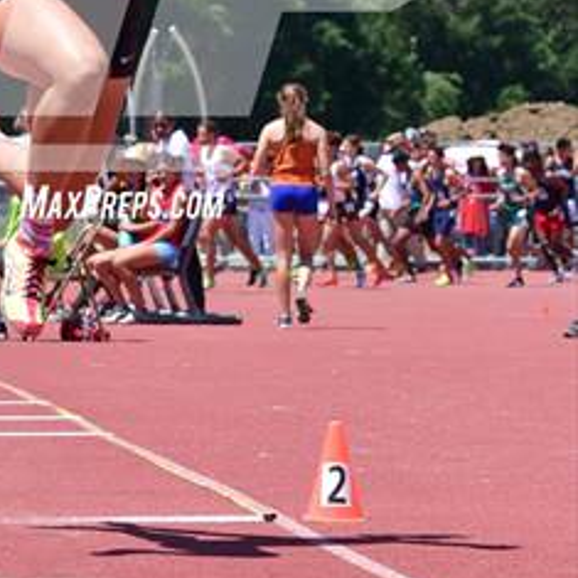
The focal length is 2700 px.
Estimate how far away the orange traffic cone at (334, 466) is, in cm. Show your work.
Edge pixels: (334, 420), (334, 523)
True size ≈ 39.0 cm
Size in pixels = 523 - 420 = 103 px
Depth = focal length × true size / size in pixels = 2700 × 39.0 / 103 = 1022.3 cm
